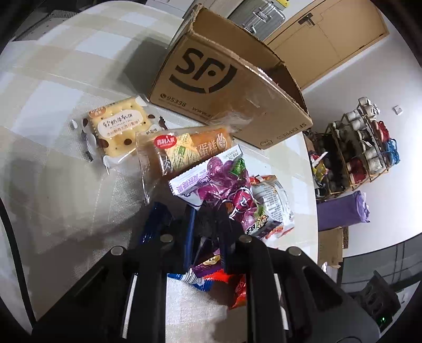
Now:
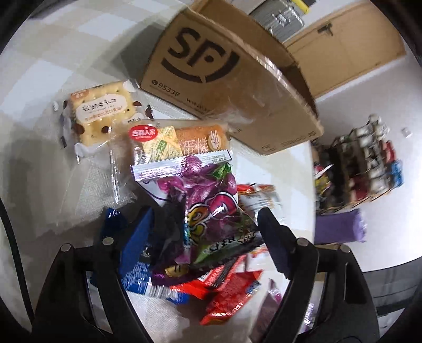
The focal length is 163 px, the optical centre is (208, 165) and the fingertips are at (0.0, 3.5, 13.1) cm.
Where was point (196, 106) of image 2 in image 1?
[201, 113]
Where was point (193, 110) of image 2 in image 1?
[198, 117]
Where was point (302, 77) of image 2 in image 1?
[289, 74]
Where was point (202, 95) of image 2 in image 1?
[206, 103]
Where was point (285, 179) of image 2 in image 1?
[284, 169]
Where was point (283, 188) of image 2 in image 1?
[284, 177]
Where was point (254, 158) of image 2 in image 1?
[254, 153]
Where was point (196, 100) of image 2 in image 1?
[201, 108]
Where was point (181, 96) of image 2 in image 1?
[188, 106]
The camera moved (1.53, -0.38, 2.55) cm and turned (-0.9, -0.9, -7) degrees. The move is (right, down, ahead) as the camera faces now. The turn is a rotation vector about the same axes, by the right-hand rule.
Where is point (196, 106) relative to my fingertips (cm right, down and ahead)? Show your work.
Match in image 1: (201, 113)
Lens distortion: too large to triangulate
Depth: about 16.7 cm
Right of the camera: about -1.3 cm
Down from the camera: about -6.4 cm
From the fingertips = (right, down, depth) - fingertips = (-1.3, -6.4, 16.7) - (0.0, 3.5, 13.1) = (-1.3, -9.9, 3.6) cm
Is that point where the fingertips would close? no
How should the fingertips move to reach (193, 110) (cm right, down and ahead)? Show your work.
Match in image 1: (198, 117)
Lens distortion: small
With the camera's turn undone = (198, 117) rotated by (0.9, 0.9, 7) degrees = (207, 114)
Parallax in x = 207 - 193 = 14 px
Pixels from centre = 207 - 208 = -1 px
Depth = (focal length * move right - pixels from centre * move ahead) / parallax = (163 * 1.53 - (-1) * 2.55) / 14 = (249.39 - (-2.55)) / 14 = 251.94 / 14 = 18.0 cm
Right of the camera: about -1.7 cm
Down from the camera: about -6.4 cm
From the fingertips = (right, down, depth) - fingertips = (-1.7, -6.4, 18.0) - (0.0, 3.5, 13.1) = (-1.7, -9.9, 4.9) cm
Is that point where the fingertips would close? no
